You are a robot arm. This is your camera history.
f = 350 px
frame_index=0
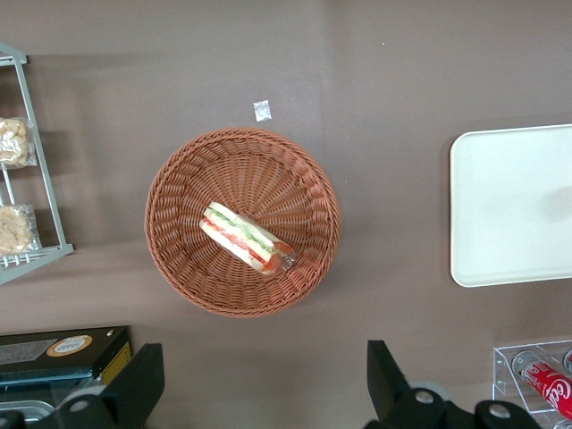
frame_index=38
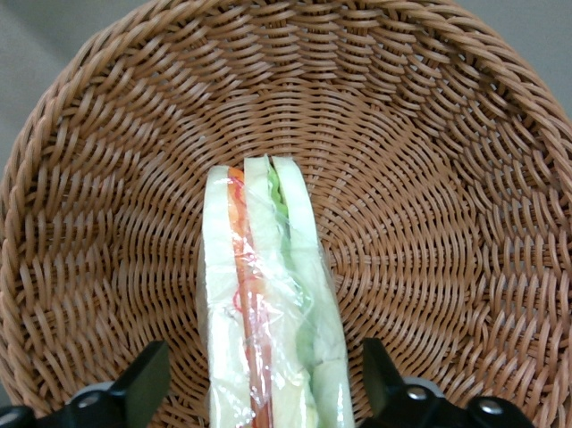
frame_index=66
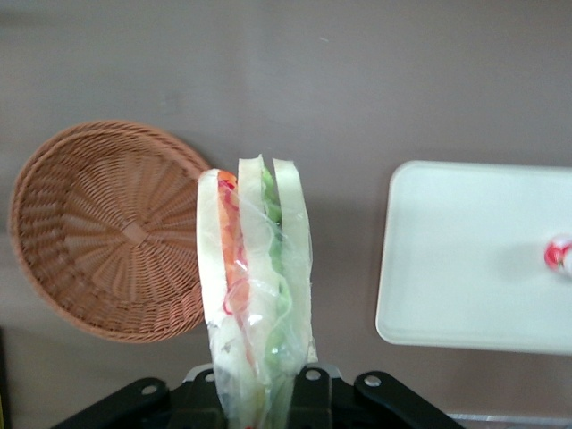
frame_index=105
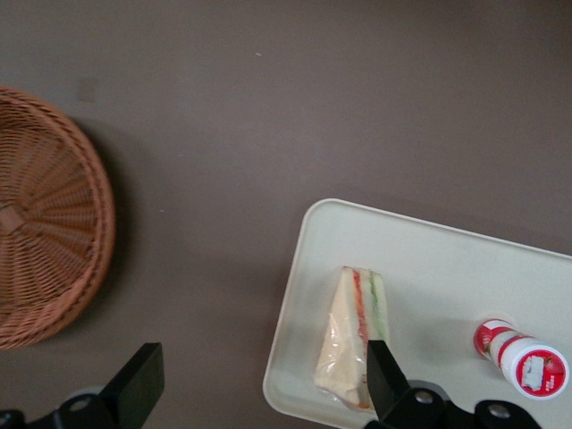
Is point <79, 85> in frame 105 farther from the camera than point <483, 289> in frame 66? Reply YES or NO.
NO
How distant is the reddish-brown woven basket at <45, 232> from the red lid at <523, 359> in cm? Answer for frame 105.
53.7 cm
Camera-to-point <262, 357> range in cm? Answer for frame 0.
62.2 cm
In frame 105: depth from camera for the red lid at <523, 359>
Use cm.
32.6 cm
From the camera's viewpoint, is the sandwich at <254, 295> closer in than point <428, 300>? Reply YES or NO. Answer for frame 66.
YES
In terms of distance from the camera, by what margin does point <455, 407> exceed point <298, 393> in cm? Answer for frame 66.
43.9 cm
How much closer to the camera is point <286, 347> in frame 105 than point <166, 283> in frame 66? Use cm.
7.6 cm
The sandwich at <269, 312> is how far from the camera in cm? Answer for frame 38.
13.4 cm
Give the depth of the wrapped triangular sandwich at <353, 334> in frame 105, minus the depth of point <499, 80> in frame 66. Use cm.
-7.3 cm
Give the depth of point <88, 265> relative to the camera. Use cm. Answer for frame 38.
19.5 cm
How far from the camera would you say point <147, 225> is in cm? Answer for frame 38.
20.3 cm
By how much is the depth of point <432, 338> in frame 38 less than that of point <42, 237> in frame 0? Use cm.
37.1 cm
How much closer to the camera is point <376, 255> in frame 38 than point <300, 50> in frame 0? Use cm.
33.1 cm
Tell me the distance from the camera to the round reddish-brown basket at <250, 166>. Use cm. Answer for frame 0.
55.1 cm
